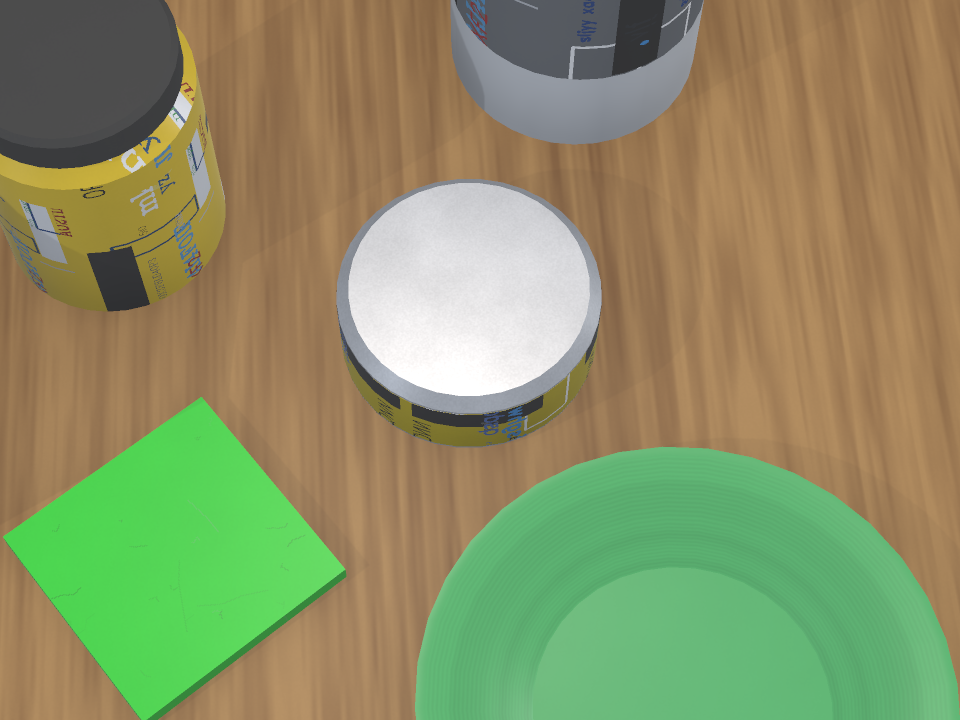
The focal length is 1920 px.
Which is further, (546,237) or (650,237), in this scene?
(650,237)

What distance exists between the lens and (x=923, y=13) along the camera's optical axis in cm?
70.1

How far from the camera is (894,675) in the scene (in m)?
0.58

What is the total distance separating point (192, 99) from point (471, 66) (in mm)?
122

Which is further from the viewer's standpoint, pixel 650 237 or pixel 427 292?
pixel 650 237

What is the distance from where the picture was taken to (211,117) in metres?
0.68

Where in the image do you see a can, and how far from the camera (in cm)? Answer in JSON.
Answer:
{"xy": [469, 312], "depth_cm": 60.7}

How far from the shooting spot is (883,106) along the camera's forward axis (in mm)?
683

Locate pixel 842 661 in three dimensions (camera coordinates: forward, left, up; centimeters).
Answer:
(58.6, -11.1, -9.2)

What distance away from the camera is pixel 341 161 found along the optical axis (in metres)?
0.67

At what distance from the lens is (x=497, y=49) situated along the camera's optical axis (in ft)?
2.10

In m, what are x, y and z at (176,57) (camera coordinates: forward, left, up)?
(0.568, 0.090, 0.089)

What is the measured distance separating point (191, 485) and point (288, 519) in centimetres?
3.3

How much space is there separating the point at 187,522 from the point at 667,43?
223mm

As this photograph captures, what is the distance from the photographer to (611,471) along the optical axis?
603 mm

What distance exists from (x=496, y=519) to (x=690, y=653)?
7.2 centimetres

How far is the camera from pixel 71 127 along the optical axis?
55.5 cm
